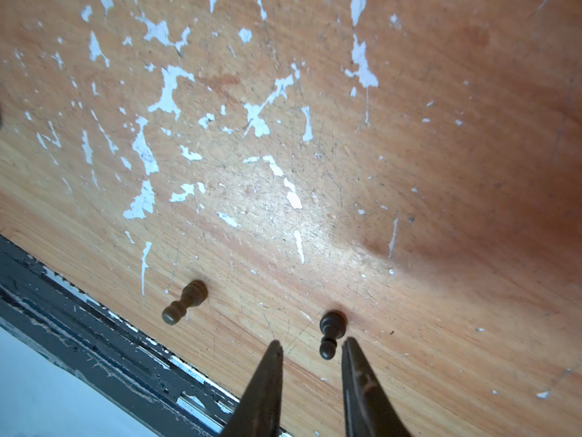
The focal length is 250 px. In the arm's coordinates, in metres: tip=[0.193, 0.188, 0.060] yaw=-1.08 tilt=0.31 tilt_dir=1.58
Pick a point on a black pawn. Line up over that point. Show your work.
Black pawn: pixel (329, 332)
Spot straight below the gripper: (339, 279)
Error right in the picture ≈ -0.003 m
Error up in the picture ≈ -0.027 m
Picture right, in the arm's axes = (cos(yaw), sin(yaw)) = (cos(-1.08), sin(-1.08)) = (0.471, -0.882)
Picture up, in the arm's axes = (-sin(yaw), cos(yaw)) = (0.882, 0.471)
Move = error right * picture right + error up * picture up = -0.003 * (0.471, -0.882) + (-0.027) * (0.882, 0.471) = (-0.025, -0.010) m
Target = tip + move = (0.193, 0.188) + (-0.025, -0.010) = (0.168, 0.178) m
Distance to move = sqrt((-0.025)^2 + (-0.010)^2) = 0.027 m
Lined up before moving (within 0.02 m)? 0.027 >= 0.02, so no
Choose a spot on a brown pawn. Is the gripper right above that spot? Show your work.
Brown pawn: pixel (183, 302)
Spot straight below the gripper: (339, 279)
Error right in the picture ≈ -0.100 m
Error up in the picture ≈ -0.025 m
Picture right, in the arm's axes = (cos(yaw), sin(yaw)) = (cos(-1.08), sin(-1.08)) = (0.471, -0.882)
Picture up, in the arm's axes = (-sin(yaw), cos(yaw)) = (0.882, 0.471)
Move = error right * picture right + error up * picture up = -0.100 * (0.471, -0.882) + (-0.025) * (0.882, 0.471) = (-0.069, 0.076) m
Target = tip + move = (0.193, 0.188) + (-0.069, 0.076) = (0.124, 0.264) m
Distance to move = sqrt((-0.069)^2 + 0.076^2) = 0.103 m
Lined up (within 0.02 m)? 0.103 >= 0.02, so no
